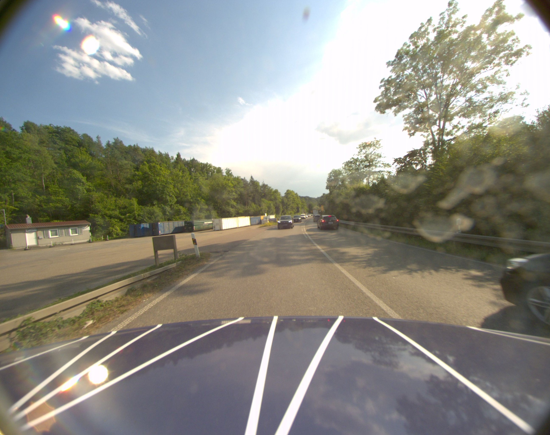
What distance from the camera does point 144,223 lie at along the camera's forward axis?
139ft

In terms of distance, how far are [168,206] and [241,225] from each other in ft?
67.2

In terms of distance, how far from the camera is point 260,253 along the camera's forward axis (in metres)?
8.82

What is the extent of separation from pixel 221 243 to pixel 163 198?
160ft

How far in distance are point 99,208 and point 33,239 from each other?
1043 cm

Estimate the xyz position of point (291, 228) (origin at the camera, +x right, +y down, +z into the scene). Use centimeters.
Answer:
(197, 109, 2494)

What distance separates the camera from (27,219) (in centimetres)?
3711

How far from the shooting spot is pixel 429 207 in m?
10.6

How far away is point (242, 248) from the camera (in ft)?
34.3

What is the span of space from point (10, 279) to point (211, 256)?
10125 millimetres

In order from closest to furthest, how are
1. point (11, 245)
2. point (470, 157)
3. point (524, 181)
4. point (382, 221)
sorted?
point (524, 181), point (470, 157), point (382, 221), point (11, 245)

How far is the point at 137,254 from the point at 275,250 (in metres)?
11.8

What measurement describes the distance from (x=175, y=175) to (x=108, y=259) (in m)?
54.1

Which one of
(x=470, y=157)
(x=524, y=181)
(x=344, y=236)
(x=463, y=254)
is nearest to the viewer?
(x=463, y=254)

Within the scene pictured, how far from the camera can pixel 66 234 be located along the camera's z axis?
32.4m

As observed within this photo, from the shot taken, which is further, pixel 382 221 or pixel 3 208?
pixel 3 208

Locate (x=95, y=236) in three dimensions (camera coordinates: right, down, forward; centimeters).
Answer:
(-3343, 315, 3578)

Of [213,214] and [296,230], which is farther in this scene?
[213,214]

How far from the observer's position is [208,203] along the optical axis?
7403 centimetres

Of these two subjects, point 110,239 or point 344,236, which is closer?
point 344,236

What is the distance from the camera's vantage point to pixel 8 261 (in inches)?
653

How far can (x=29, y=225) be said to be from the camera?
2976 cm

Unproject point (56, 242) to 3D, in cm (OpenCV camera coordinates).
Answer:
(-3563, 361, 3134)
